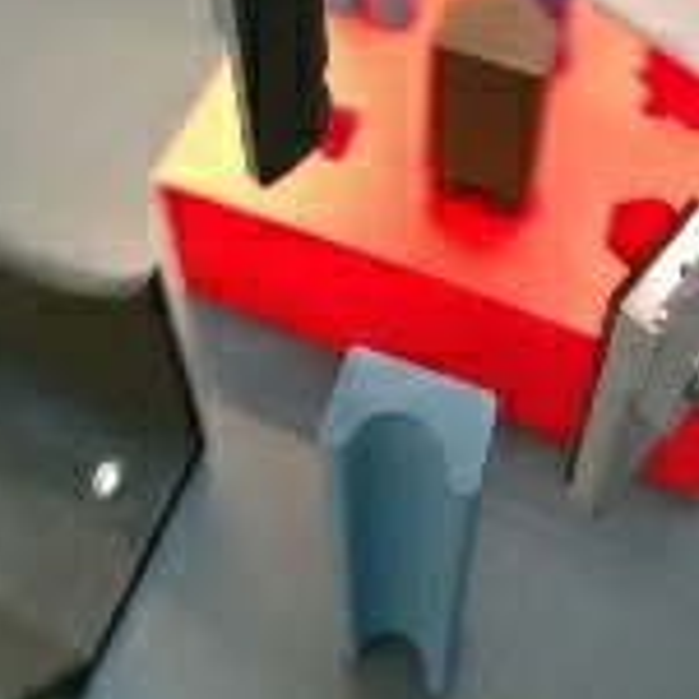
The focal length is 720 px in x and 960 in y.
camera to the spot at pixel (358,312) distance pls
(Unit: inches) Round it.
It's roughly 11 in from the lens.
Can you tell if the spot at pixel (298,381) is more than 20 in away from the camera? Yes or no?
no
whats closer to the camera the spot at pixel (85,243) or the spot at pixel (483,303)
the spot at pixel (483,303)
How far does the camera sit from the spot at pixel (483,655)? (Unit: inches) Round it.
The camera is 10 in from the spot at pixel (483,655).
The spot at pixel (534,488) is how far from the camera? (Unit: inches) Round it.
11 in, roughly.
